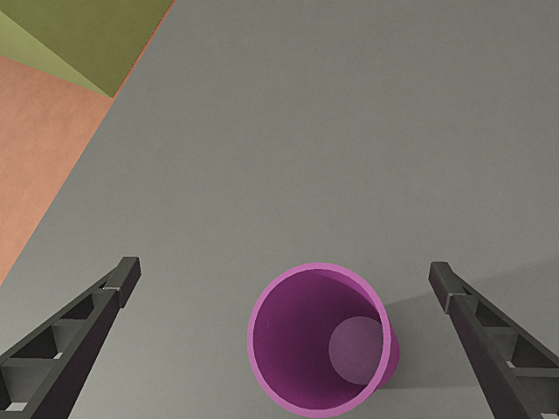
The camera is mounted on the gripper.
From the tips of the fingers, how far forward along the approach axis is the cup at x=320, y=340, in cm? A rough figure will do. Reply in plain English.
The gripper's remaining advance to be level with the cup at x=320, y=340 is 10 cm.
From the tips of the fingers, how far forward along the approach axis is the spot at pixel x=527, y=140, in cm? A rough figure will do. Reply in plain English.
The gripper's remaining advance to be level with the spot at pixel x=527, y=140 is 17 cm.
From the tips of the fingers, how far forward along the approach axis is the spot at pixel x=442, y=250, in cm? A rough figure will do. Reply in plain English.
The gripper's remaining advance to be level with the spot at pixel x=442, y=250 is 13 cm.
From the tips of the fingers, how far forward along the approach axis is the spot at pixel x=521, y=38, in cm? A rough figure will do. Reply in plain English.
The gripper's remaining advance to be level with the spot at pixel x=521, y=38 is 22 cm.
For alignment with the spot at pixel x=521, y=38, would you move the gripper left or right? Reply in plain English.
Relative to my fingers, the spot at pixel x=521, y=38 is on my right.
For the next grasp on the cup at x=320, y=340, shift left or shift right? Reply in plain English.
The side of the gripper that the cup at x=320, y=340 is on is the right.
